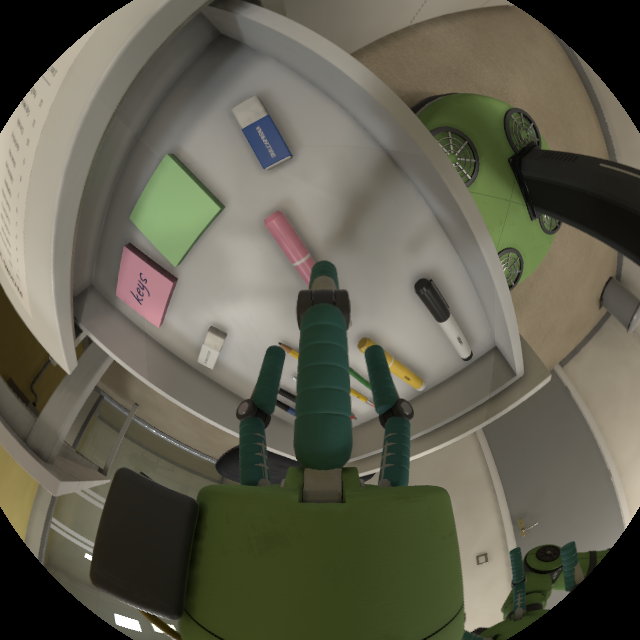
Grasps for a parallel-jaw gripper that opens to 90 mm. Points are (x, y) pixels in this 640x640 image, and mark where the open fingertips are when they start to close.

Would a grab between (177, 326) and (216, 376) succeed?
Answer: No

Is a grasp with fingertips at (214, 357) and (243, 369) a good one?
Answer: No

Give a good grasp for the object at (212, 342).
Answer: [[196, 338], [228, 354]]

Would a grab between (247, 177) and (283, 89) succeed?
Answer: No

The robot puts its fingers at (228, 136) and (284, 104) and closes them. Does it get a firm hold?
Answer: Yes

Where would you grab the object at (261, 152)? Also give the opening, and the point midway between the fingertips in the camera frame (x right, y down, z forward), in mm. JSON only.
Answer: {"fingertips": [[237, 147], [290, 119]], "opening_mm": 45, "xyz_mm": [-42, -139, 121]}

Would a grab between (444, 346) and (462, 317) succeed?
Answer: Yes

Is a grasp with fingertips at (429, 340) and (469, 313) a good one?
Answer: Yes

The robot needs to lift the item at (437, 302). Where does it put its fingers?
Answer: [[433, 333], [460, 313]]

